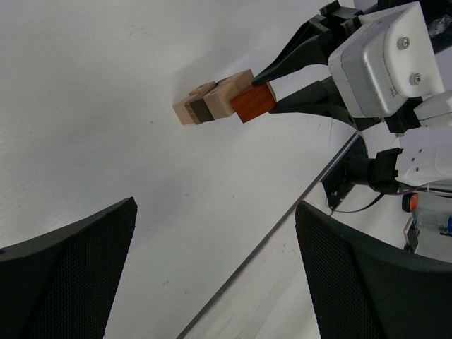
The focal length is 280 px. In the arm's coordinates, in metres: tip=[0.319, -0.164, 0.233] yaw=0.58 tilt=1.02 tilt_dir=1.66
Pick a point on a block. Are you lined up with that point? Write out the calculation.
Block: pixel (256, 100)
Where the gripper would land if lowered straight down: (106, 180)
Gap right in the picture ≈ 0.116 m
Gap up in the picture ≈ 0.087 m
Picture right, in the arm's axes = (cos(yaw), sin(yaw)) = (cos(0.58), sin(0.58)) = (0.836, 0.548)
Picture up, in the arm's axes = (-sin(yaw), cos(yaw)) = (-0.548, 0.836)
Move = gap right × picture right + gap up × picture up = 0.116 × (0.836, 0.548) + 0.087 × (-0.548, 0.836) = (0.049, 0.136) m
Target = tip + move = (0.319, -0.164) + (0.049, 0.136) = (0.368, -0.028) m
Length of the move = √(0.049² + 0.136²) = 0.145 m
Lined up (within 0.02 m)? 0.145 ≥ 0.02, so no
